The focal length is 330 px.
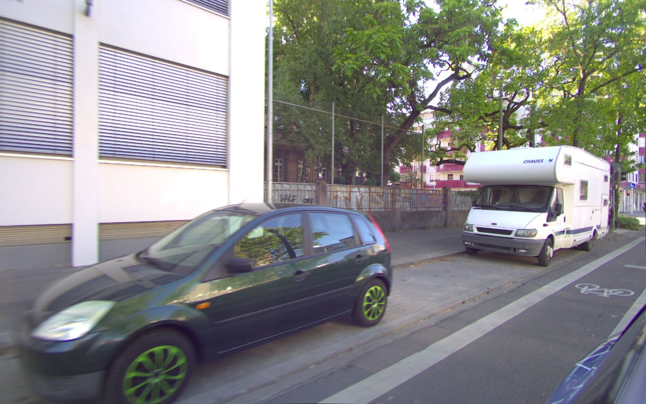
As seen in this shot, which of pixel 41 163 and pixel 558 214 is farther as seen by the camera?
pixel 558 214

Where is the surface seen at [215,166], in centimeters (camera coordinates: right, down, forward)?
(-255, -75, 828)

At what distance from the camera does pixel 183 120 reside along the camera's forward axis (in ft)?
25.8

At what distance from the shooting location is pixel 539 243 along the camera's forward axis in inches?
298

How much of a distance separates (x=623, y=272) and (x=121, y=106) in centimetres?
1104

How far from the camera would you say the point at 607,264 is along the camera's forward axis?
7834 millimetres

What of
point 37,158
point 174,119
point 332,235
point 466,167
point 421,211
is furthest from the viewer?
point 421,211

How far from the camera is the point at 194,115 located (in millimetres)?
8010

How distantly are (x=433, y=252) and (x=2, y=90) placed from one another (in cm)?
948

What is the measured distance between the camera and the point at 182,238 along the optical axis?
3443mm

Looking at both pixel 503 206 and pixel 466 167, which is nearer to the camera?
pixel 503 206

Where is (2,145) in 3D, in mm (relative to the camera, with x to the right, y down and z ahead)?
(-5572, -898, 5880)

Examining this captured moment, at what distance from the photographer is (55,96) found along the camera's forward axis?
20.7 feet

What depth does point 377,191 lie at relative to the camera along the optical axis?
12582 mm

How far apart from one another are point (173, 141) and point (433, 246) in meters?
7.36

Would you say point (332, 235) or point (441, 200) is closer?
point (332, 235)

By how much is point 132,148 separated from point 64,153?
1166 millimetres

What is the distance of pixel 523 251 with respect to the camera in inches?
302

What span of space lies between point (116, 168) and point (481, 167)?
28.9 ft

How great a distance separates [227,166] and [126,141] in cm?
231

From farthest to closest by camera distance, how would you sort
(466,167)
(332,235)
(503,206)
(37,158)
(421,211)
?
(421,211), (466,167), (503,206), (37,158), (332,235)

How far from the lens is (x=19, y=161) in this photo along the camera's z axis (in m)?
5.95

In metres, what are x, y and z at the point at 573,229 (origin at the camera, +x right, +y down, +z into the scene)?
(6.63, 0.77, 8.70)
